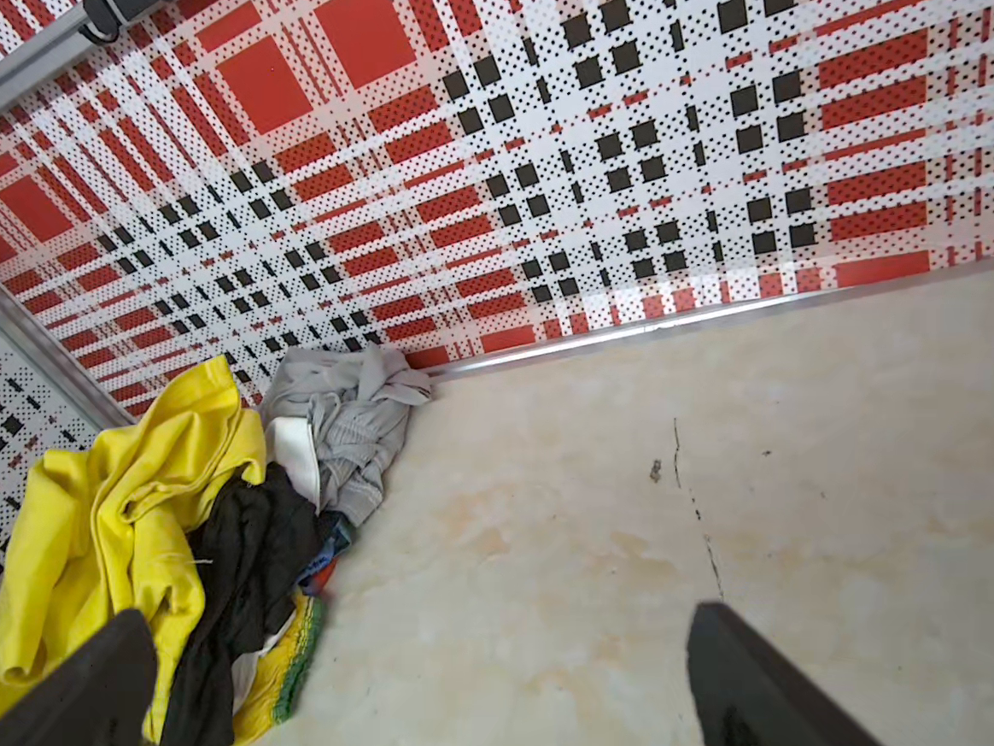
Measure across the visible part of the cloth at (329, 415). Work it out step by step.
Physical size ~ 16.1 cm
Endpoints: (270, 388), (400, 449)
Size in the image = sqrt((400 - 270)**2 + (449 - 388)**2) = 144 px
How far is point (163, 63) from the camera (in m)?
0.549
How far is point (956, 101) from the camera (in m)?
0.432
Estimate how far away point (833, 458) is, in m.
0.396
